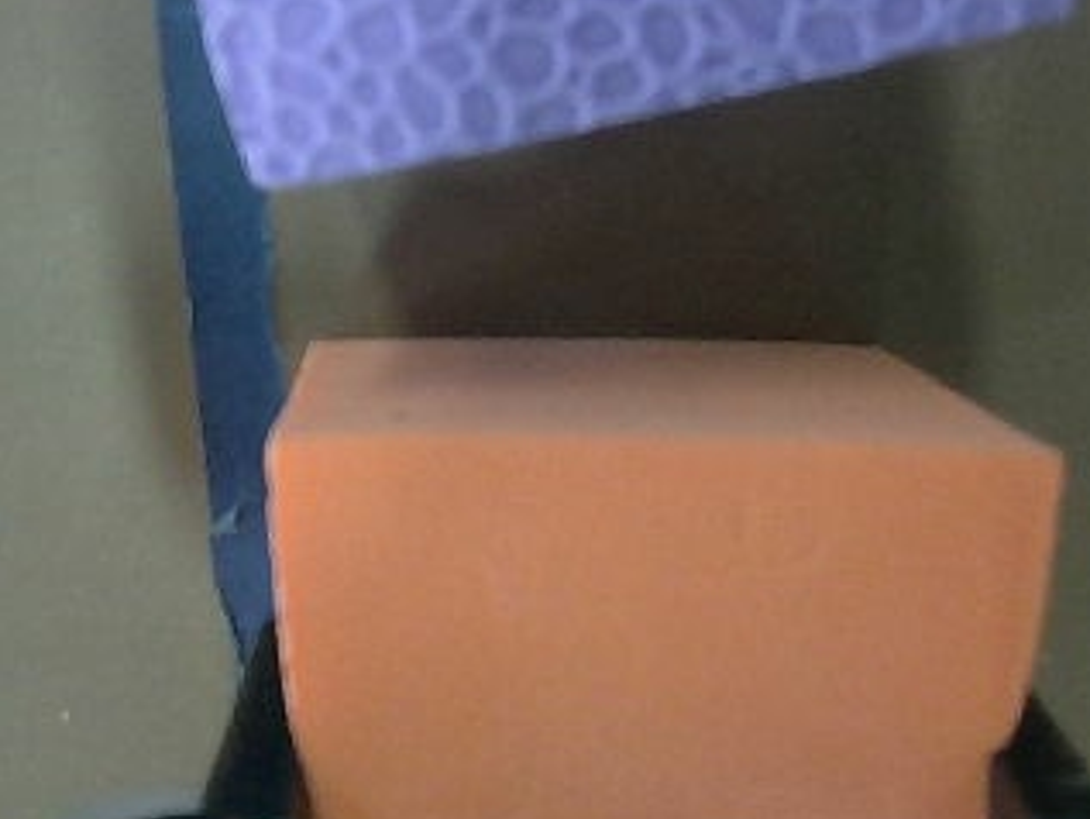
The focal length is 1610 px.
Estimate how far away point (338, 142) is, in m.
0.11
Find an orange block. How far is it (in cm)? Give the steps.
Location: (661, 624)
Edge pixels: (297, 739), (1002, 739)
Size in pixels = 1002 − 297 = 705 px
Physical size ≈ 5.6 cm
Distance from the camera = focal length × physical size / size in pixels = 1610 × 5.6 / 705 = 12.8 cm
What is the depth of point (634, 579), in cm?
12.6
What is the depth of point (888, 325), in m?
0.18
